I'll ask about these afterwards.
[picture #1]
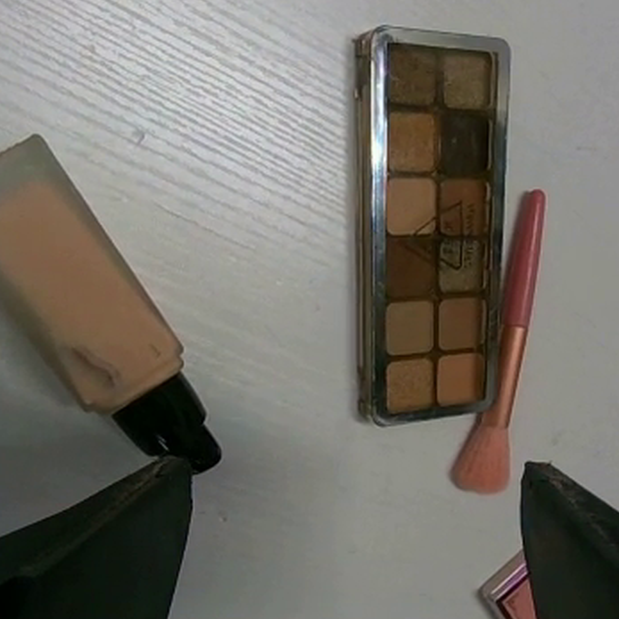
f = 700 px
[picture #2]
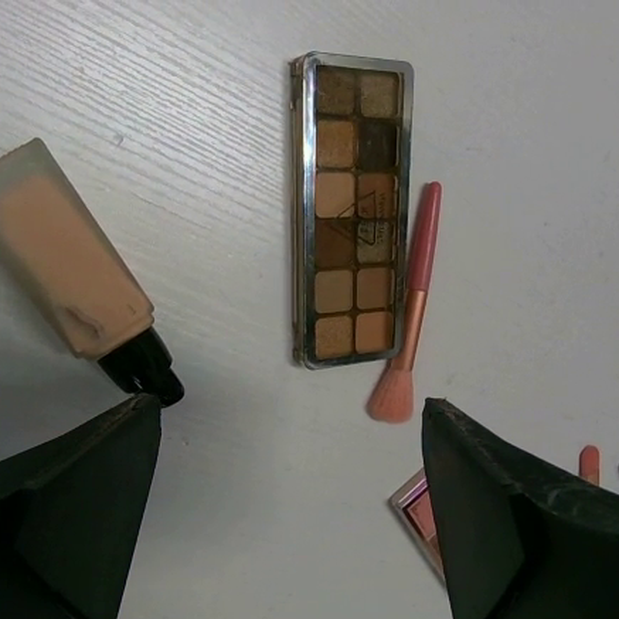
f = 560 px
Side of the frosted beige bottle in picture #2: left.
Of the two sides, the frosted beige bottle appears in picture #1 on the left.
